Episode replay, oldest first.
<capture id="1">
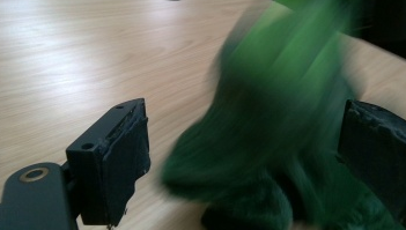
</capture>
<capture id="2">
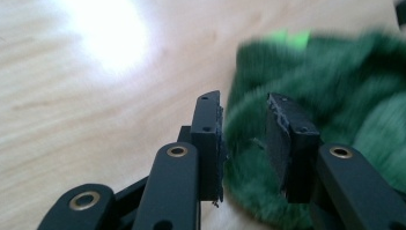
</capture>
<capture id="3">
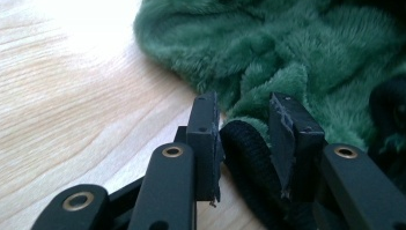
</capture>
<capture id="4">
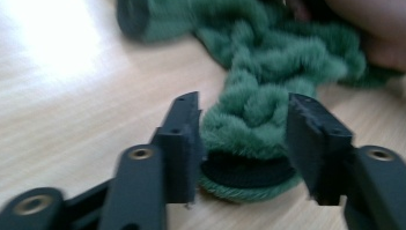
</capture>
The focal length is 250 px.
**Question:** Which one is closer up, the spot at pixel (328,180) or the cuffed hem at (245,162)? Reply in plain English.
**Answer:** The spot at pixel (328,180) is the nearer one.

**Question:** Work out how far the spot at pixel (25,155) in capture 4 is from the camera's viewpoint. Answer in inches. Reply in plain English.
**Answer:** Looks like 4.5 inches.

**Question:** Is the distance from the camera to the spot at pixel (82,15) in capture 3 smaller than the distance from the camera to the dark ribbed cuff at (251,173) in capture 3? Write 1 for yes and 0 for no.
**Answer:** 0

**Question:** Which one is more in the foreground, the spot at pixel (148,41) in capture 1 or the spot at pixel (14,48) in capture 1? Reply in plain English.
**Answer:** Should be the spot at pixel (14,48) in capture 1.

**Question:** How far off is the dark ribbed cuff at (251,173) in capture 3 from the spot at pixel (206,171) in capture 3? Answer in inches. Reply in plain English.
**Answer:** It's about 0.9 inches.

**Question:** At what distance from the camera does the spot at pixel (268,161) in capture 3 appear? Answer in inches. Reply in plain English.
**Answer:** Maybe 3.7 inches.

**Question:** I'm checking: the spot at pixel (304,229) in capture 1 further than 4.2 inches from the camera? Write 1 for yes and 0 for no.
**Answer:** 1

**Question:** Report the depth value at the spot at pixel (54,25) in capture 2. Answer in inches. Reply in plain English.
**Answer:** 7.7 inches or so.

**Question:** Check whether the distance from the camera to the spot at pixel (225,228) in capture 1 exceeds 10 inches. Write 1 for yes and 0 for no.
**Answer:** 0

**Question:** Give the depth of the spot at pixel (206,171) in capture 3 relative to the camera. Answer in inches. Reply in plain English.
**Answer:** Close to 3.1 inches.

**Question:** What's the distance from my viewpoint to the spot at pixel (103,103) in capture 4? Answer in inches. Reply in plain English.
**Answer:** Somewhere near 5.5 inches.

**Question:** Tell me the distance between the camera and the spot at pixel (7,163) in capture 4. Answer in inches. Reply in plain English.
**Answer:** It's about 4.3 inches away.

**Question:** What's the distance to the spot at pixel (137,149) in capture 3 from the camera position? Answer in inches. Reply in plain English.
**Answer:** About 4.5 inches.

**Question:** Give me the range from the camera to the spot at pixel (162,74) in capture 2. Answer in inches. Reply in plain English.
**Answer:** 6.9 inches.

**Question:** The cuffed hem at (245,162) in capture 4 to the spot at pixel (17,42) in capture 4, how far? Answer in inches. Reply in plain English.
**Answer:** About 5.9 inches apart.

